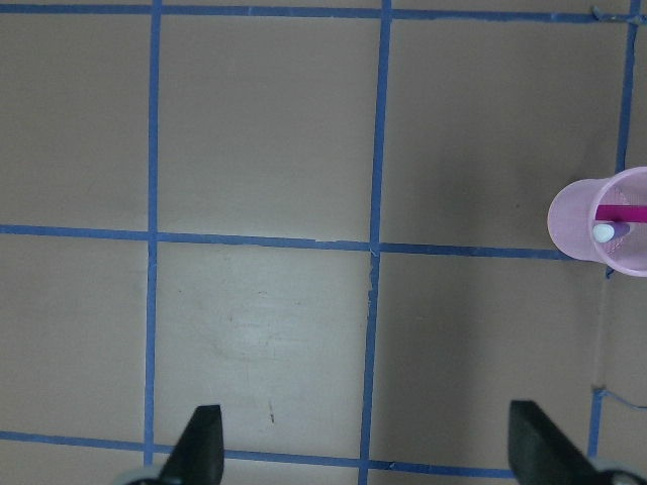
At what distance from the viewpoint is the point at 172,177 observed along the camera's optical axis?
0.501 meters

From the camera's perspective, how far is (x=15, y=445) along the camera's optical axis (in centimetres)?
53.4

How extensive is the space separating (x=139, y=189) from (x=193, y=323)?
15.7 centimetres

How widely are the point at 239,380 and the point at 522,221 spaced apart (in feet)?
1.130

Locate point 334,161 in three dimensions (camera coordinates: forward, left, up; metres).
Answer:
(0.490, -0.008, 0.087)

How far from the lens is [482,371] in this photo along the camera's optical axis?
0.496 meters

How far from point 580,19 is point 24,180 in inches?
23.83

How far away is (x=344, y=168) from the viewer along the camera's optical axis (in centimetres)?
49.0

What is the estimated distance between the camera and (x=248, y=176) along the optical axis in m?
0.496

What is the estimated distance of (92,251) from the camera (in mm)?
512

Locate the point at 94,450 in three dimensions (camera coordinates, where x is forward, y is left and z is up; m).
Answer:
(0.529, 0.262, -0.233)

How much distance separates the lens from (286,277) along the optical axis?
1.646 feet

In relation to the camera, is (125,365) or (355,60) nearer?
(355,60)

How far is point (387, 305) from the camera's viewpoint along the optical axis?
497mm

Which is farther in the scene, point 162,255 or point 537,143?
point 162,255

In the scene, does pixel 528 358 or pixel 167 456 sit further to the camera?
pixel 167 456

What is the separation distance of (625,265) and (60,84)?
0.580 m
